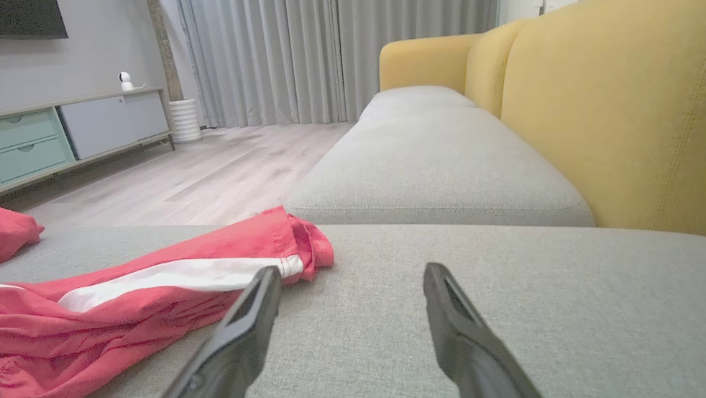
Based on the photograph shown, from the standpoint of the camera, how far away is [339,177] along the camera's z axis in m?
0.709

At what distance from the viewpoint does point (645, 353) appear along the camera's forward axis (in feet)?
0.710

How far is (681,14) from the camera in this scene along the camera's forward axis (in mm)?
490

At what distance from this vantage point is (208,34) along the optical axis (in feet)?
12.305

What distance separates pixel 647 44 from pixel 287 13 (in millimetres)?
3553

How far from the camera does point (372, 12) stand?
347.5 centimetres

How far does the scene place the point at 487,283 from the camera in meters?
0.298

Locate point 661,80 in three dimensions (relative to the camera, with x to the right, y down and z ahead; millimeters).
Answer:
(427, -164, 506)

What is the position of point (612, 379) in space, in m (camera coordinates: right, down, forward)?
(0.157, 0.108, 0.199)

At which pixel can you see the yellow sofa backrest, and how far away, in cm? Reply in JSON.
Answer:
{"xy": [678, 103], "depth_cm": 48.0}

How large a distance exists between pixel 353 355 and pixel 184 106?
134.87 inches

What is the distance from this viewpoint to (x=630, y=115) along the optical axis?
1.862 feet

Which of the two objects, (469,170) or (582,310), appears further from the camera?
(469,170)

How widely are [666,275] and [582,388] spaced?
186mm

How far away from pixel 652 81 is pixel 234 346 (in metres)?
0.669

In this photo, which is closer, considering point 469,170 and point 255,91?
point 469,170

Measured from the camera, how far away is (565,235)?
39.6 centimetres

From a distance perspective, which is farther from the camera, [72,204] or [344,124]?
[344,124]
